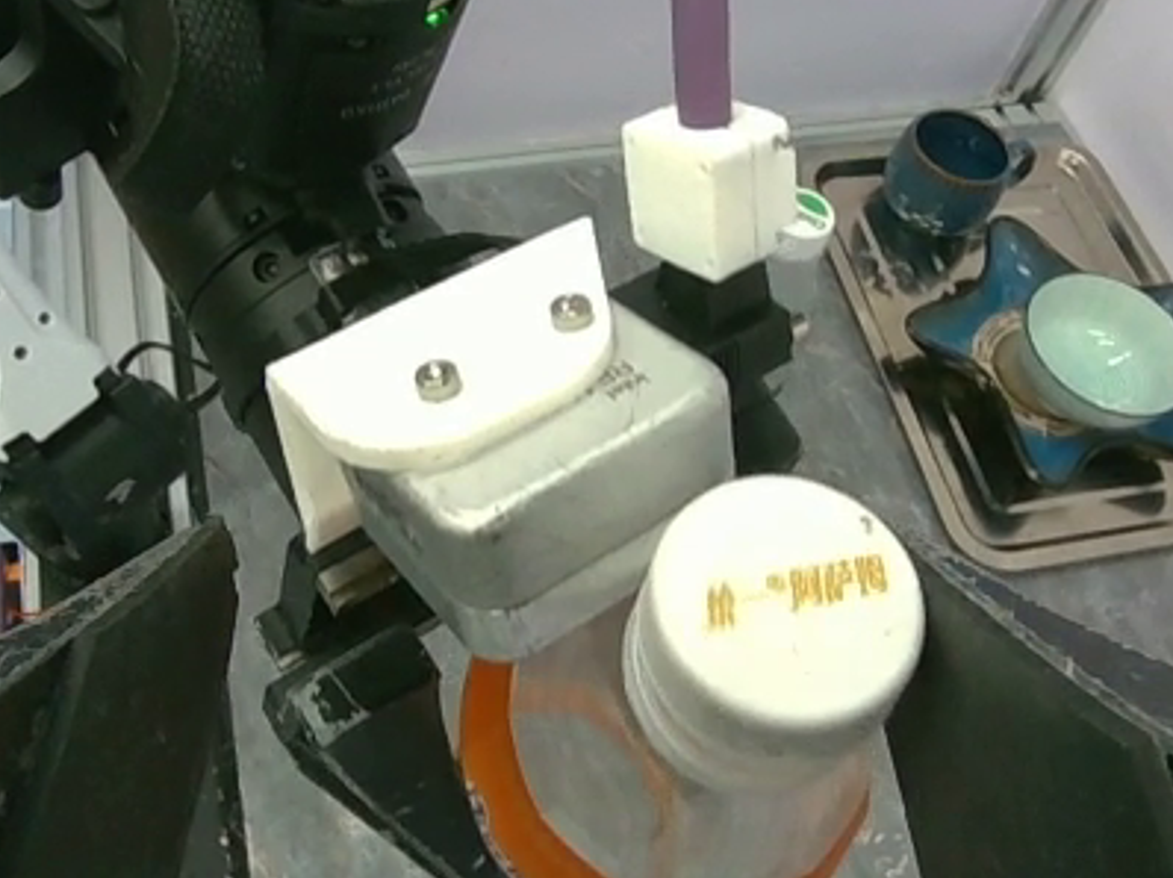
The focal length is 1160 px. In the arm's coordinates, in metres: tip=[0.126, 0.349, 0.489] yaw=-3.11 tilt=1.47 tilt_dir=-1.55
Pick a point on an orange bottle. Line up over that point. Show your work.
Orange bottle: pixel (661, 858)
Spot straight below the gripper: (545, 552)
Error right in the picture ≈ 0.018 m
Error up in the picture ≈ -0.032 m
Picture right, in the arm's axes = (cos(yaw), sin(yaw)) = (cos(-3.11), sin(-3.11)) = (-1.000, -0.032)
Picture up, in the arm's axes = (-sin(yaw), cos(yaw)) = (0.032, -1.000)
Move = error right × picture right + error up × picture up = 0.018 × (-1.000, -0.032) + (-0.032) × (0.032, -1.000) = (-0.019, 0.031) m
Target = tip + move = (0.126, 0.349) + (-0.019, 0.031) = (0.107, 0.380) m
Length of the move = √((-0.019)² + 0.031²) = 0.036 m
Lined up before moving (within 0.02 m)? 0.036 ≥ 0.02, so no
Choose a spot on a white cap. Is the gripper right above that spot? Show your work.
White cap: pixel (773, 599)
Spot straight below the gripper: (545, 552)
Error right in the picture ≈ 0.018 m
Error up in the picture ≈ -0.020 m
Picture right, in the arm's axes = (cos(yaw), sin(yaw)) = (cos(-3.11), sin(-3.11)) = (-1.000, -0.032)
Picture up, in the arm's axes = (-sin(yaw), cos(yaw)) = (0.032, -1.000)
Move = error right × picture right + error up × picture up = 0.018 × (-1.000, -0.032) + (-0.020) × (0.032, -1.000) = (-0.019, 0.019) m
Target = tip + move = (0.126, 0.349) + (-0.019, 0.019) = (0.107, 0.368) m
Length of the move = √((-0.019)² + 0.019²) = 0.027 m
Lined up (within 0.02 m)? 0.027 ≥ 0.02, so no
